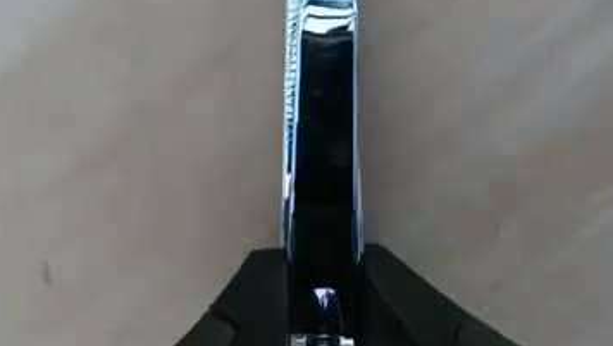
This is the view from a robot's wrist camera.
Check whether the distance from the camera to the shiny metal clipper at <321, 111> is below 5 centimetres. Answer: No
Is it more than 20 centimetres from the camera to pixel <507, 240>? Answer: No
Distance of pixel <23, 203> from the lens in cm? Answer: 10.1
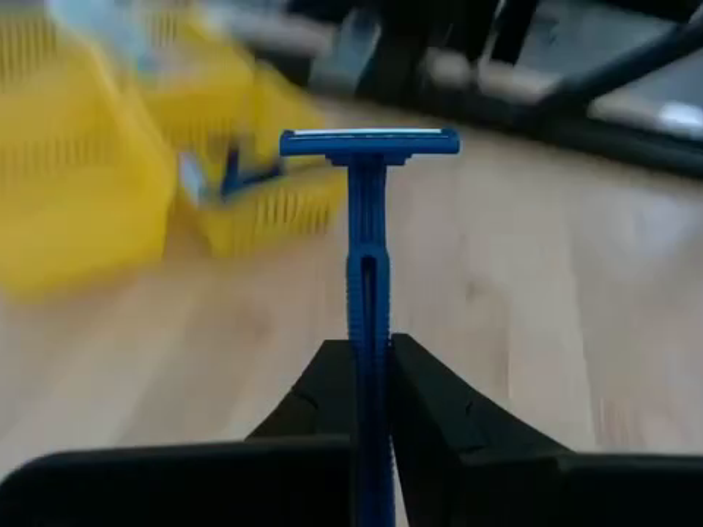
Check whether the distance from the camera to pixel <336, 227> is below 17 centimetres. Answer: No
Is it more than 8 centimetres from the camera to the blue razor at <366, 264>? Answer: Yes
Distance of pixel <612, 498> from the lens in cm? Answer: 3.7
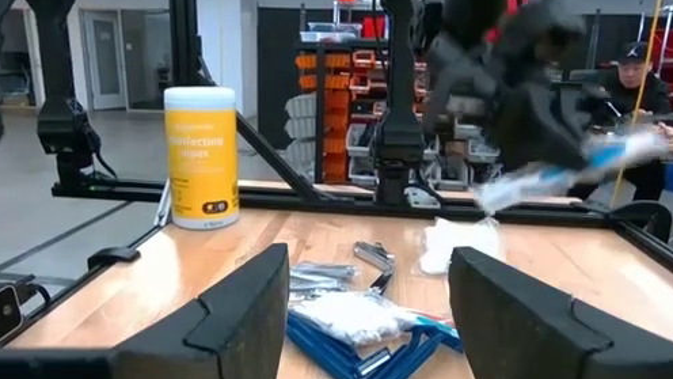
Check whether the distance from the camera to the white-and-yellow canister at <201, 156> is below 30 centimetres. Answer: No
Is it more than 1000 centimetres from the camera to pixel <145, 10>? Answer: No
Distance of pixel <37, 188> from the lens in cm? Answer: 372.2
